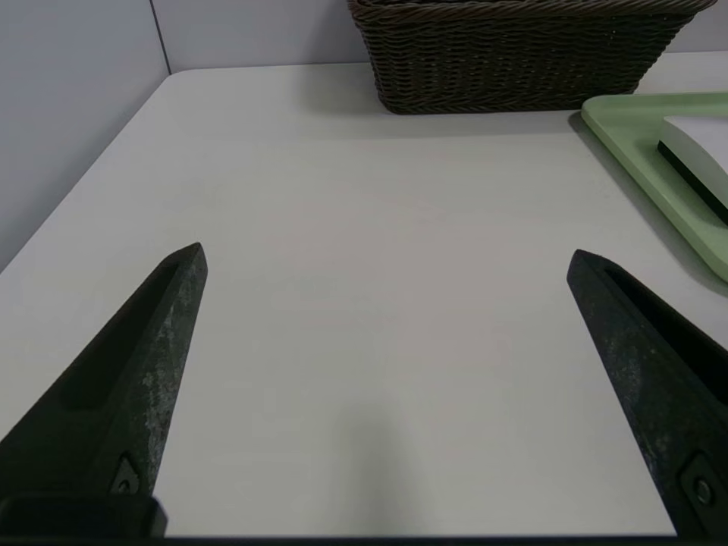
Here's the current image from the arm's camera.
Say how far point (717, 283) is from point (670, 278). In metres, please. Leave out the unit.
0.024
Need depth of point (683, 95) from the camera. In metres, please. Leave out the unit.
0.451
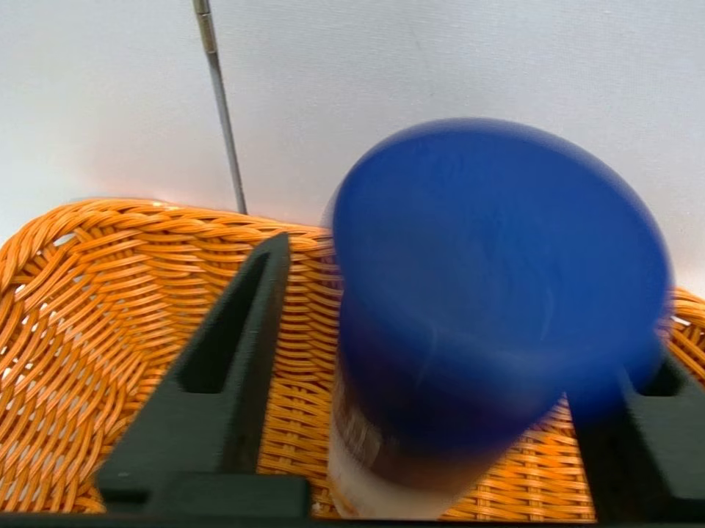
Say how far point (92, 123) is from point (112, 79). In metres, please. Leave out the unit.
0.026
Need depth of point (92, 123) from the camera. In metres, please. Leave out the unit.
0.195
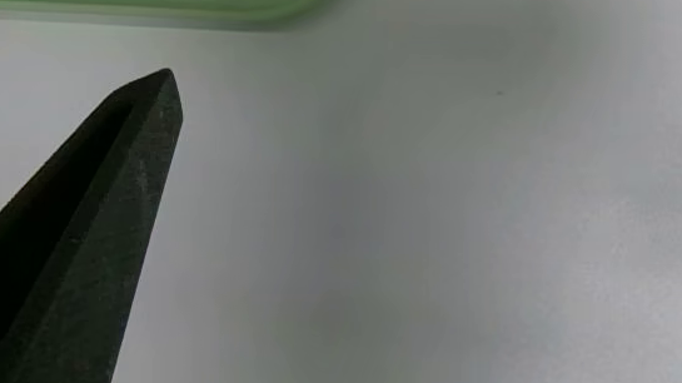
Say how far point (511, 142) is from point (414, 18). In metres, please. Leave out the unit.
0.052
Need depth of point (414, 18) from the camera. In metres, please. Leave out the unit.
0.266
